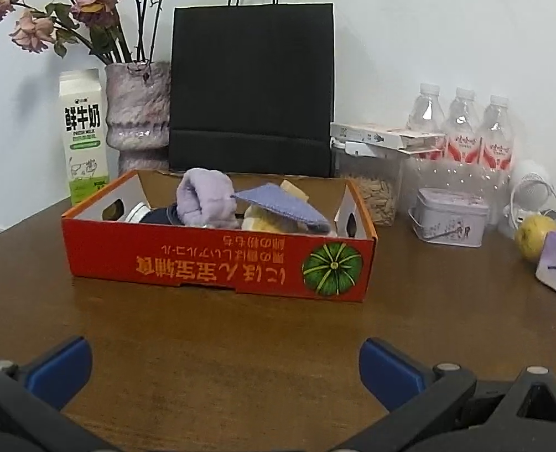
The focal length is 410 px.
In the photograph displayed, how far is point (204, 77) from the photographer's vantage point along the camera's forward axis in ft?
1.937

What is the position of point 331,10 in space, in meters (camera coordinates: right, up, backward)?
(0.080, 0.296, -0.509)

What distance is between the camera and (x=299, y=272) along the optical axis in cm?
39.8

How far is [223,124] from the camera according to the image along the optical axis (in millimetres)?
608

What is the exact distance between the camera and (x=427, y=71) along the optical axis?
62.3 centimetres

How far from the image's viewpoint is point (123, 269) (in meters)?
0.411

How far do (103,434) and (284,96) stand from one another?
0.489 m

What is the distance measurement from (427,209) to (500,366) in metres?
0.285

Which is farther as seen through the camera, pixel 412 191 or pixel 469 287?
pixel 412 191

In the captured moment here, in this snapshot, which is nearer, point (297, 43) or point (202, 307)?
point (202, 307)

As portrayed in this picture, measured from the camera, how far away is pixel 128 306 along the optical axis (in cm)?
37.6

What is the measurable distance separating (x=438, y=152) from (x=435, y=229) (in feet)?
0.435

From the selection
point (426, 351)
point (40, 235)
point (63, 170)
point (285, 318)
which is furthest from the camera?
point (63, 170)

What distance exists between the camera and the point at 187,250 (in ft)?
1.296

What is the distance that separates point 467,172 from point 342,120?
0.227m

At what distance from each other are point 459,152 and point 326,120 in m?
0.227

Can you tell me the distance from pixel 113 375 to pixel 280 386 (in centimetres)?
12.8

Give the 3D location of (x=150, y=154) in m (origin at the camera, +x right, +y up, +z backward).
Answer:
(-0.207, 0.119, -0.649)

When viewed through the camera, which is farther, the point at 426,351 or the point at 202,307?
the point at 202,307

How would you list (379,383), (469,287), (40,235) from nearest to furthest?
(379,383), (469,287), (40,235)

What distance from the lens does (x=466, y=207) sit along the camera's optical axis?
54.8 centimetres

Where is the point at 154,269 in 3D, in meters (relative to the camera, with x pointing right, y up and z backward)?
(-0.126, -0.044, -0.407)

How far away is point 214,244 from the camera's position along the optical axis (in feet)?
1.283
